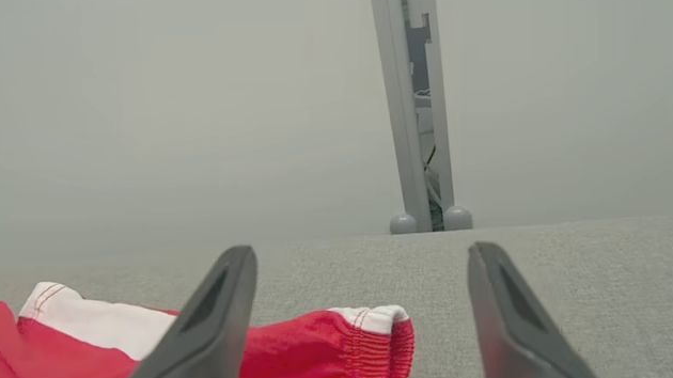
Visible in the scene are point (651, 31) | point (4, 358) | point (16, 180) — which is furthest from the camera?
point (16, 180)

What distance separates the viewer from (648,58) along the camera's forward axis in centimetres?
59.2

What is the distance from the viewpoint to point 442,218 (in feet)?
2.377

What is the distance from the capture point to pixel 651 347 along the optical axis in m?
0.260

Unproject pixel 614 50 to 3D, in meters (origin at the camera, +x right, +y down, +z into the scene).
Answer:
(0.317, -0.158, 0.596)

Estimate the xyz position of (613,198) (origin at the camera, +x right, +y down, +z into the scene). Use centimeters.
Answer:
(35.5, 1.2, 66.3)

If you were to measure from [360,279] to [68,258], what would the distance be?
0.638 meters

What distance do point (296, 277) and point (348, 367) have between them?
16.7cm

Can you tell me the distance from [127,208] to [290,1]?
38.3 centimetres

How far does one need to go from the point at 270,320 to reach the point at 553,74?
46.5 centimetres

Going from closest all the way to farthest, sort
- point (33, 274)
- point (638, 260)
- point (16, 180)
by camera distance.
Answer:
1. point (638, 260)
2. point (33, 274)
3. point (16, 180)

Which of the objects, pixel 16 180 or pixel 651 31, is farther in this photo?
pixel 16 180

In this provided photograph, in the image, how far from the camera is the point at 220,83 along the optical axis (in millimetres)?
685

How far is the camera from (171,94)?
701mm

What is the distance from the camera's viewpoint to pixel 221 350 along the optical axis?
0.081 metres

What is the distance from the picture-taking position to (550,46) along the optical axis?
0.607 meters

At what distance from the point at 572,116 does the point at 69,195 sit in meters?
0.701

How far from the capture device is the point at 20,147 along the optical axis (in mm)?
768

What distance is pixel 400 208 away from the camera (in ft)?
2.358

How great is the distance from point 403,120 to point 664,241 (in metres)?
0.373

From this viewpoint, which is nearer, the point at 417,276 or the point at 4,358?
the point at 4,358

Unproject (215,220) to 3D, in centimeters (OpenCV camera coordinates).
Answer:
(-17.6, 4.7, 76.6)

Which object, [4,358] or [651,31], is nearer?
[4,358]
